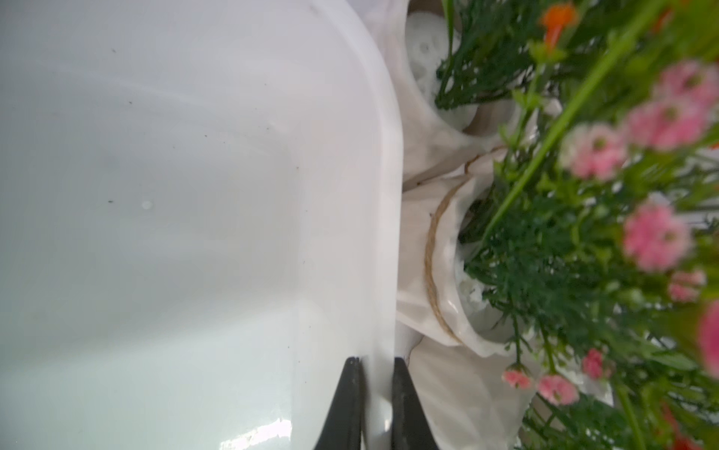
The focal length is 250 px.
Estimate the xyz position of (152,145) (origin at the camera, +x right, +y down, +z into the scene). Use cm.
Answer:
(-9.0, -3.1, 10.3)

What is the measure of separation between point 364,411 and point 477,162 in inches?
4.11

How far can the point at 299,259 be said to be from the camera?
13.5 cm

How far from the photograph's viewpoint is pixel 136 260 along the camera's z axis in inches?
4.07

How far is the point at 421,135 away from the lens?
0.11 metres

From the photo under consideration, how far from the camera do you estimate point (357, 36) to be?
0.236 feet

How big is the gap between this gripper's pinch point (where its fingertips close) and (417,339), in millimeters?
104

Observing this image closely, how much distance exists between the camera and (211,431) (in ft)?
0.39

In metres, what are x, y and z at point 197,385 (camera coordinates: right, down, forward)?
(-0.079, 0.069, 0.115)

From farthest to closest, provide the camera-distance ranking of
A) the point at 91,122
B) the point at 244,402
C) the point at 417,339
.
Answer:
the point at 417,339
the point at 244,402
the point at 91,122

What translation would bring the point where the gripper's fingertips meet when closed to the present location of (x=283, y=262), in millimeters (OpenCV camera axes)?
(-46, -32, 36)

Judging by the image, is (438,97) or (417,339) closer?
(438,97)

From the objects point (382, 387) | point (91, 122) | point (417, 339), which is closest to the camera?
point (382, 387)

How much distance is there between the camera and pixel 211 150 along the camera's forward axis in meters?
0.11

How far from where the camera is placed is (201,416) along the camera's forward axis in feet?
0.38

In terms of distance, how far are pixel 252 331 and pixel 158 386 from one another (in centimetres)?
4.0

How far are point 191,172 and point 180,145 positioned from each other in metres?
0.01

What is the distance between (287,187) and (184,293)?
0.209 ft

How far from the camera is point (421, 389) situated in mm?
162

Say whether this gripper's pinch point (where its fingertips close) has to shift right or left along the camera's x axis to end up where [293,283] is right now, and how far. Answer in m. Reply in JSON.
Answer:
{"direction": "left", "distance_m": 0.041}

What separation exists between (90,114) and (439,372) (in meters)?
0.20

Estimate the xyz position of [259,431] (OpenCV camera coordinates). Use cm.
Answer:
(-5.7, 9.9, 12.9)

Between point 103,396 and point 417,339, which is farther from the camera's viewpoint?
point 417,339

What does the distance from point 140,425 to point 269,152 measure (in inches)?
4.89

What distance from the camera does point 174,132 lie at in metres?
0.11

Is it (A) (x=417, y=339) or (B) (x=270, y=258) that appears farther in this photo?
(A) (x=417, y=339)

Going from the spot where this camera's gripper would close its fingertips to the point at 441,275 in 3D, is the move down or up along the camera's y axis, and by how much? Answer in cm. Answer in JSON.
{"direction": "up", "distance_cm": 3.1}
